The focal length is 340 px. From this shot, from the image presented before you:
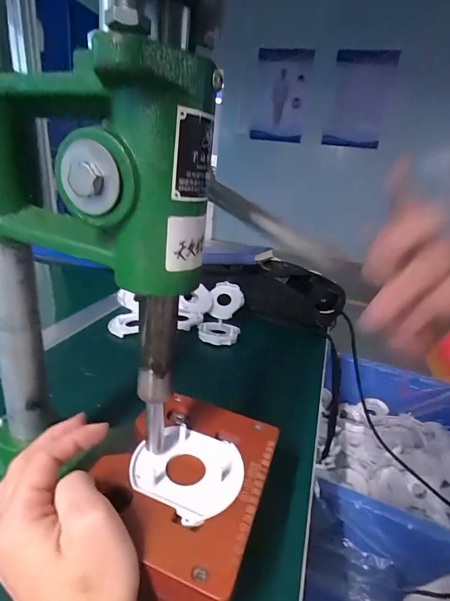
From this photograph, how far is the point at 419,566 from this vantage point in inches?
18.43

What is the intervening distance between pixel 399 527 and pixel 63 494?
482mm

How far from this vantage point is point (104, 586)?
14.6 centimetres

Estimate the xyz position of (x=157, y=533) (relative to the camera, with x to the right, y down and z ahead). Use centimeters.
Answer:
(-3.5, 12.0, 17.6)

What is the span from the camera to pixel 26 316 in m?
0.22

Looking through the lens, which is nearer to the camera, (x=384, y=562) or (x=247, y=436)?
(x=247, y=436)

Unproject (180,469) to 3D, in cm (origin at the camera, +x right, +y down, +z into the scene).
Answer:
(-2.8, 10.9, 21.9)

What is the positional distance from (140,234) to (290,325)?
1.481 ft

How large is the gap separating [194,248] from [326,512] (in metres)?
0.50

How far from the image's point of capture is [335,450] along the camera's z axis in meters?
0.71

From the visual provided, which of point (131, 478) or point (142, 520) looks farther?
point (131, 478)

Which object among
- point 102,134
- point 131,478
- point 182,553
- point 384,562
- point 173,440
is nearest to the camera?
point 102,134

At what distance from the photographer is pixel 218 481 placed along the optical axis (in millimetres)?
212

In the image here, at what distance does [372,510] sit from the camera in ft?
1.54

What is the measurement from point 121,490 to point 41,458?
48 mm

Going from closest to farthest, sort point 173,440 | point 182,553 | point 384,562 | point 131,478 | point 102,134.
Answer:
point 102,134, point 182,553, point 131,478, point 173,440, point 384,562

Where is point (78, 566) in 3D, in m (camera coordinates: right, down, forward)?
(-0.062, 0.113, 0.145)

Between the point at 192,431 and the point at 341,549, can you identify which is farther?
the point at 341,549

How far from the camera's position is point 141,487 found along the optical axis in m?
0.20

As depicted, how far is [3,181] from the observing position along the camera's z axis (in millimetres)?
185

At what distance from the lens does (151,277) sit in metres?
0.16

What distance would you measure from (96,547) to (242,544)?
2.85 inches

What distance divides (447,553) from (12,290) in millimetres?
589
